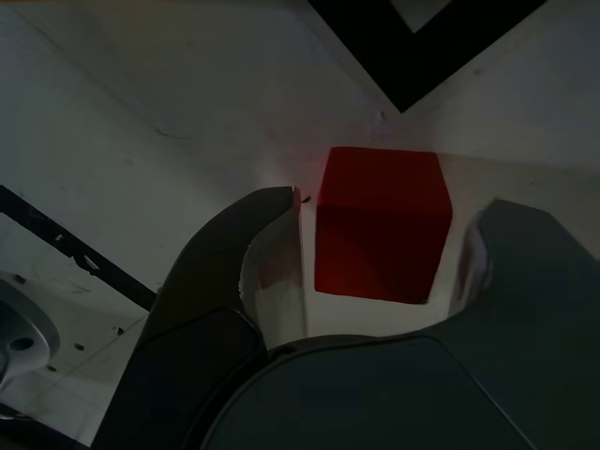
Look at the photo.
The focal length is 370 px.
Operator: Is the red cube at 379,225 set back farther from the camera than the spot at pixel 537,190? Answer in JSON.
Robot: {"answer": false}
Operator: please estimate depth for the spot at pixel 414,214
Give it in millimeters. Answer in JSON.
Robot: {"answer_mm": 104}
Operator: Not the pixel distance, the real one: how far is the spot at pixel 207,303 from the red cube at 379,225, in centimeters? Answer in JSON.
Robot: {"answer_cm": 5.5}
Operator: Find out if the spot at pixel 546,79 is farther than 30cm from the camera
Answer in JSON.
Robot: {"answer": false}
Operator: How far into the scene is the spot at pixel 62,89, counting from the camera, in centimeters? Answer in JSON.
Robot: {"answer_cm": 14.8}
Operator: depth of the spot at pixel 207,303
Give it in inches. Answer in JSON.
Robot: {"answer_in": 2.9}
